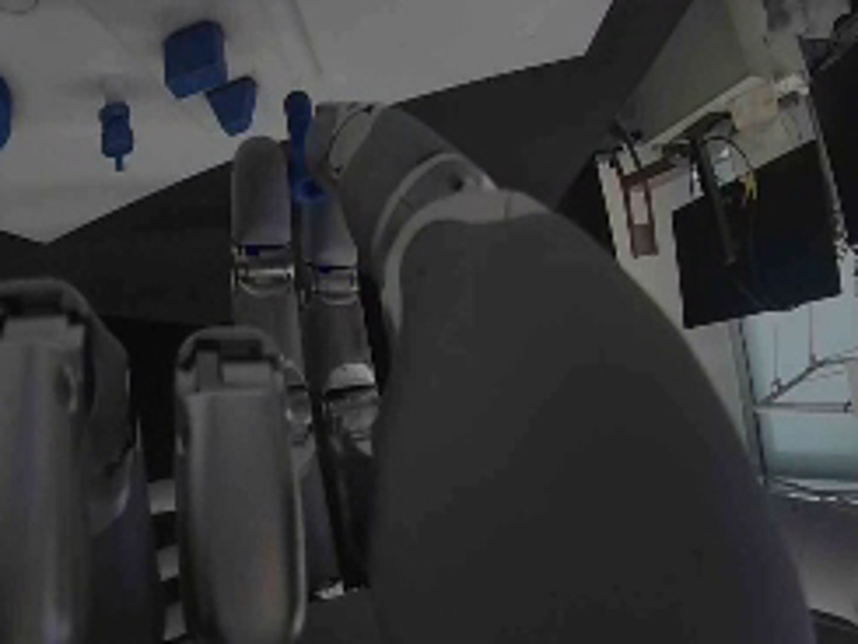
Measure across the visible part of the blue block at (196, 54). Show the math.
True size ≈ 2.0 cm
Opposite edges: (196, 26), (196, 92)
Size in the image = 92 − 26 = 66 px
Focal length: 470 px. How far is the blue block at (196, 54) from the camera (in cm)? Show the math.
Depth = focal length × true size / size in the image = 470 × 2.0 / 66 = 14.2 cm
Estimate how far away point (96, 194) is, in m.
0.24
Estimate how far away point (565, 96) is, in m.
0.33
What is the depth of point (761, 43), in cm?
92.1
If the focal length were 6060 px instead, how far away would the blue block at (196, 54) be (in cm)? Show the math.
Depth = focal length × true size / size in the image = 6060 × 2.0 / 66 = 183.6 cm
